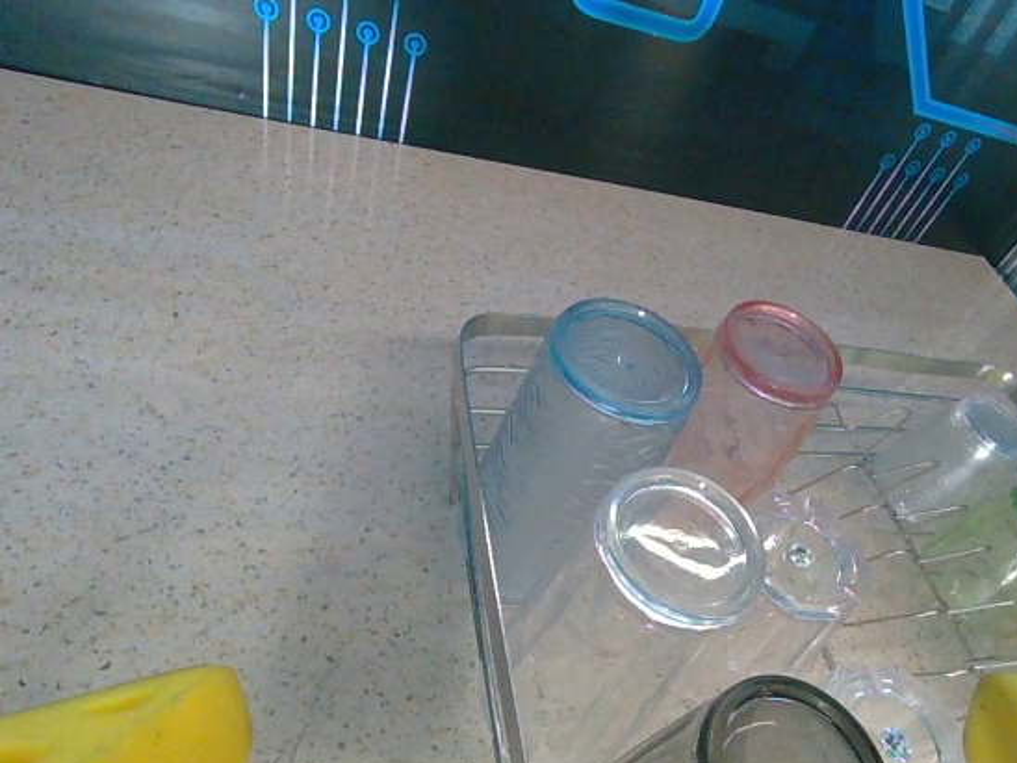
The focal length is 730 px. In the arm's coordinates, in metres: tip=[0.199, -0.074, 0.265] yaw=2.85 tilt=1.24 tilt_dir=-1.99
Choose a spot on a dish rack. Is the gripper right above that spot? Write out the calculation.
Dish rack: pixel (901, 626)
Where the gripper would land: below the image
Gap right in the image: about 0.298 m
Gap up in the image: about 0.196 m
Image right, in the arm's axes = (cos(yaw), sin(yaw)) = (cos(2.85), sin(2.85)) = (-0.958, 0.287)
Image up, in the arm's axes = (-sin(yaw), cos(yaw)) = (-0.287, -0.958)
Move = gap right * image right + gap up * image up = 0.298 * (-0.958, 0.287) + 0.196 * (-0.287, -0.958) = (-0.342, -0.102) m
Target = tip + move = (0.199, -0.074) + (-0.342, -0.102) = (-0.143, -0.176) m
Length of the move = sqrt((-0.342)^2 + (-0.102)^2) = 0.357 m
Lined up (within 0.02 m)? 0.357 >= 0.02, so no
